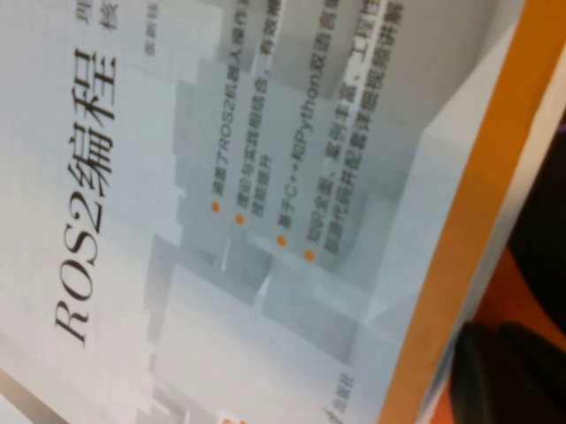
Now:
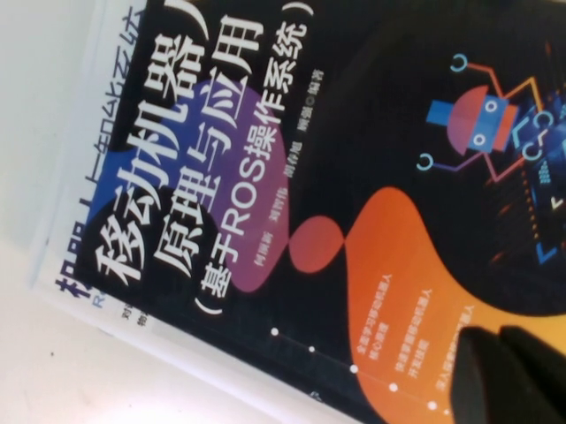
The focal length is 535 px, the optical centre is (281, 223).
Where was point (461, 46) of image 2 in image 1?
out of view
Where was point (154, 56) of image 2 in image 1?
out of view
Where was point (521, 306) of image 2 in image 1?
out of view
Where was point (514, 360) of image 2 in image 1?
on the gripper
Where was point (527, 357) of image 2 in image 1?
on the gripper
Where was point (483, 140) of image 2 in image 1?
out of view
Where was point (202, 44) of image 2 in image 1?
out of view
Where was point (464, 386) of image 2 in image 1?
on the gripper
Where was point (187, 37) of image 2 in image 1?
out of view
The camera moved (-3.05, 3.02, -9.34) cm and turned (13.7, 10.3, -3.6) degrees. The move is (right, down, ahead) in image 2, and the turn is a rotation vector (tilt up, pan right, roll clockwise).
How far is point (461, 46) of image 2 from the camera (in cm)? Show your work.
In image 1: out of view, so can't triangulate
Depth ≈ 20.2 cm
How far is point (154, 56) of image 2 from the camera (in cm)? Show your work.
In image 1: out of view, so can't triangulate
Depth ≈ 26.2 cm
